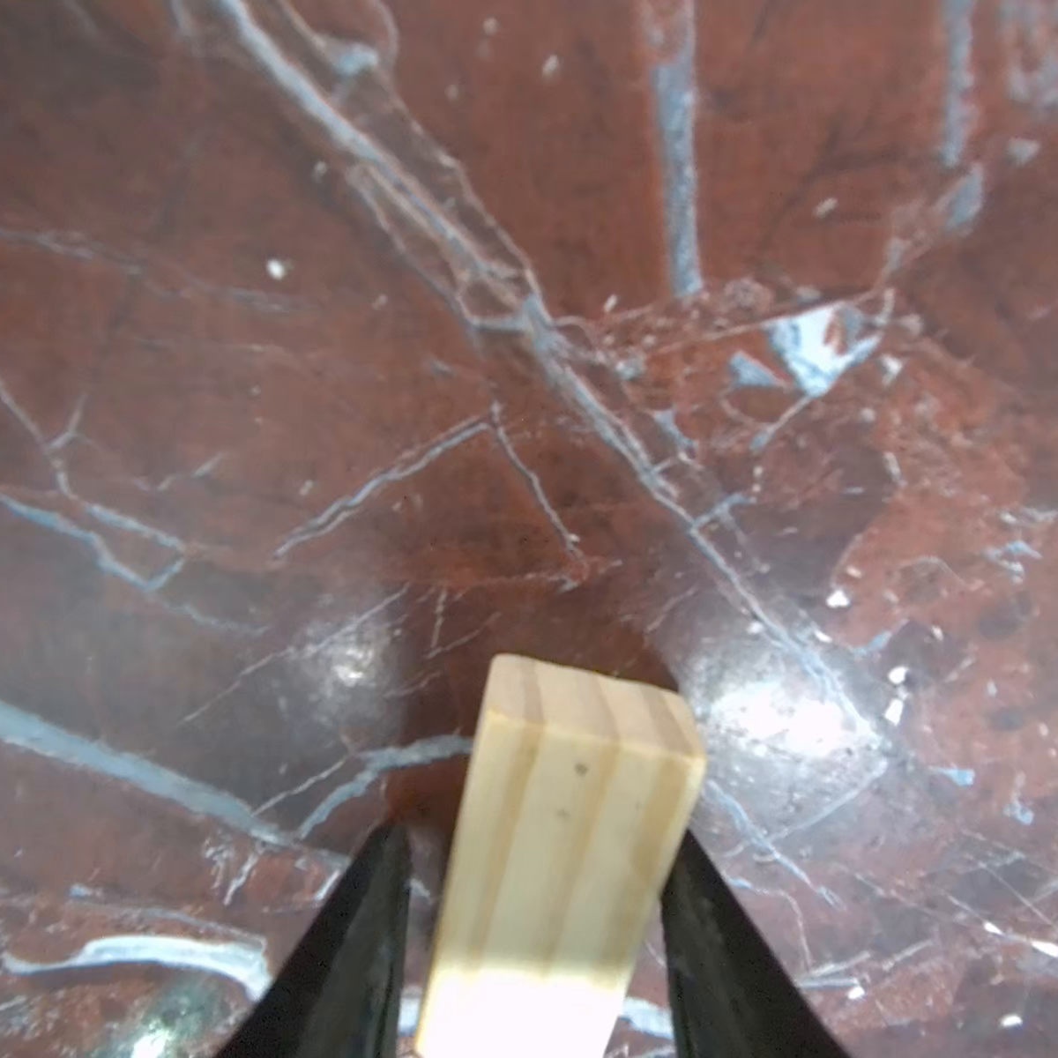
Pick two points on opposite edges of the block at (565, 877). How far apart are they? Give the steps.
Physical span ≈ 2.8 cm
Edges: (450, 852), (657, 897)
Span in pixels = √((657 - 450)² + (897 - 852)²) = 212 px
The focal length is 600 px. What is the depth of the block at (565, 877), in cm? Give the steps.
Distance from the camera = focal length × physical span / span in pixels = 600 × 2.8 / 212 = 7.9 cm
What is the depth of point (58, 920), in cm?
10.3
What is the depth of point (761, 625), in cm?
8.5
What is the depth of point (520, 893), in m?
0.08
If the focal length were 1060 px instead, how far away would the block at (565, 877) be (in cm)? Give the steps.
Distance from the camera = focal length × physical span / span in pixels = 1060 × 2.8 / 212 = 14.0 cm
